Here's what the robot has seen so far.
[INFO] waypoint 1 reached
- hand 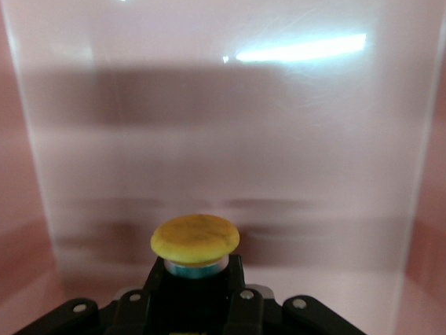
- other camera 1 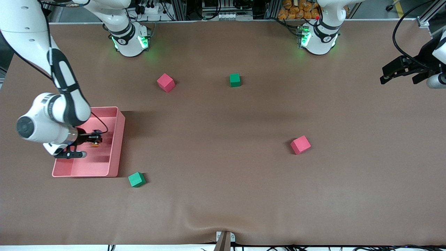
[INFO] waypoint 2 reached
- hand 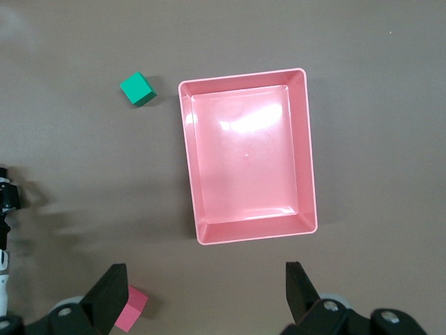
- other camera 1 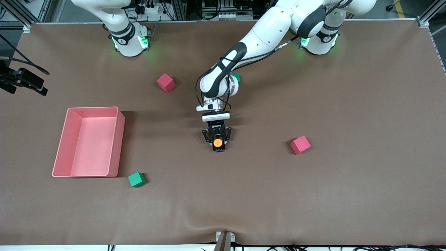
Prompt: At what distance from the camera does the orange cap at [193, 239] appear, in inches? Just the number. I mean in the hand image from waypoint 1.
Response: 5.1

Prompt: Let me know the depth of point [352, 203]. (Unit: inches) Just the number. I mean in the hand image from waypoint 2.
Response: 24.4

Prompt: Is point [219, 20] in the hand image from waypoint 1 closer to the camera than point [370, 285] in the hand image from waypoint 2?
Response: Yep

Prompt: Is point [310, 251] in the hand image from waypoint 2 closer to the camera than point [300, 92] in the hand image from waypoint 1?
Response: Nope

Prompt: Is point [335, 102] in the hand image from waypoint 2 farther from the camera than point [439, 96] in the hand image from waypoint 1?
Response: Yep

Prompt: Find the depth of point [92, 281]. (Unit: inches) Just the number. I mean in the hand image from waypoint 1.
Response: 8.1

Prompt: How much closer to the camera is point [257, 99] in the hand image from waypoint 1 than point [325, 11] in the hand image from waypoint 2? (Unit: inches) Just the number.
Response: 16.3

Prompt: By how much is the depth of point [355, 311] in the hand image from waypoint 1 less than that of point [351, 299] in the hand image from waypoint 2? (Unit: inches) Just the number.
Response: 17.9

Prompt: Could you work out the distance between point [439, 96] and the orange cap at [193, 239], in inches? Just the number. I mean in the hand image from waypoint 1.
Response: 5.0

